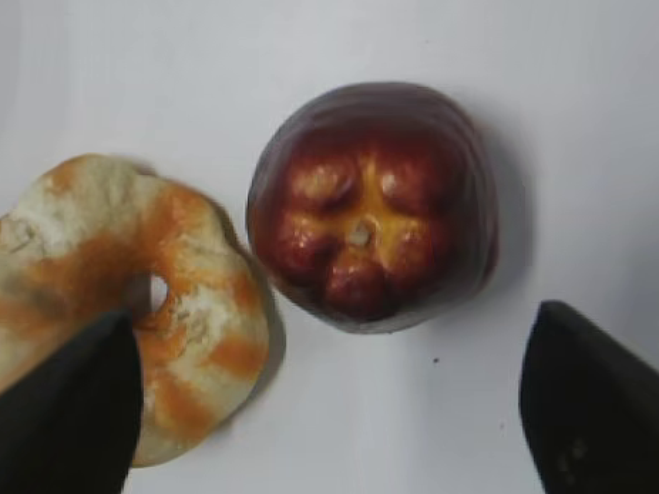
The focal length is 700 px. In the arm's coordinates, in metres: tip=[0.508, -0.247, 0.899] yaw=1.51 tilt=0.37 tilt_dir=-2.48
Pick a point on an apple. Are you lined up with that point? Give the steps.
Apple: at (373, 208)
Where the gripper would land: (373, 302)
Error right in the picture ≈ 0.000 m
Error up in the picture ≈ 0.022 m
Picture right, in the arm's axes = (cos(yaw), sin(yaw)) = (cos(1.51), sin(1.51)) = (0.061, 0.998)
Picture up, in the arm's axes = (-sin(yaw), cos(yaw)) = (-0.998, 0.061)
Move = error right · picture right + error up · picture up = 0.000 · (0.061, 0.998) + 0.022 · (-0.998, 0.061) = (-0.022, 0.001) m
Goal = tip + move = (0.508, -0.247) + (-0.022, 0.001) = (0.486, -0.246) m
Length of the move = √((-0.022)² + 0.001²) = 0.022 m
Lined up (within 0.02 m)? 0.022 ≥ 0.02, so no
